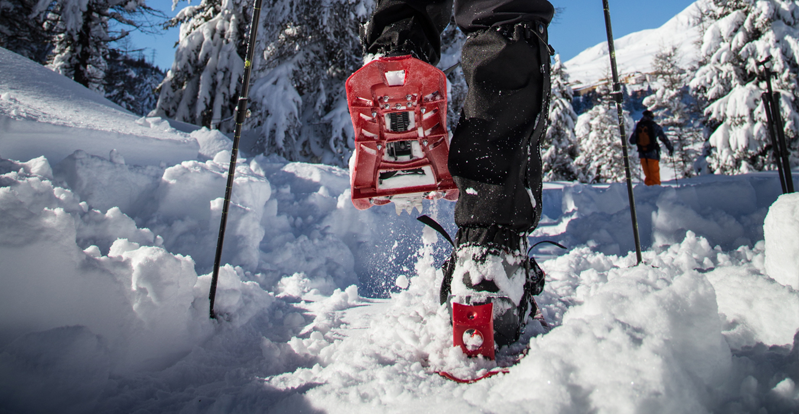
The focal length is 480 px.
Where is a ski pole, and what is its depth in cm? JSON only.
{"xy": [776, 129], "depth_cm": 382.6}
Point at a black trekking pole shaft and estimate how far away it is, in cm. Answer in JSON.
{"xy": [781, 139], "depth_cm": 370.6}
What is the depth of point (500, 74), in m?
1.68
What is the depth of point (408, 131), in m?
2.05
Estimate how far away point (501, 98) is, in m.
1.67
